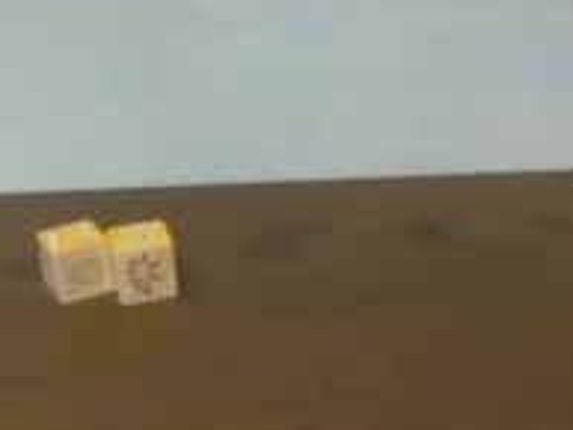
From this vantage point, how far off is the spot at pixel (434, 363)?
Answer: It's roughly 0.439m from the lens.
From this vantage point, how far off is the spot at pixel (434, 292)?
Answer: It's roughly 0.500m from the lens.
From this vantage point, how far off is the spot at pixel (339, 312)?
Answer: It's roughly 0.485m from the lens.
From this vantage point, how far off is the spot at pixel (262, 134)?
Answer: It's roughly 0.624m from the lens.
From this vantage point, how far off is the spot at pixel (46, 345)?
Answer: It's roughly 0.466m from the lens.
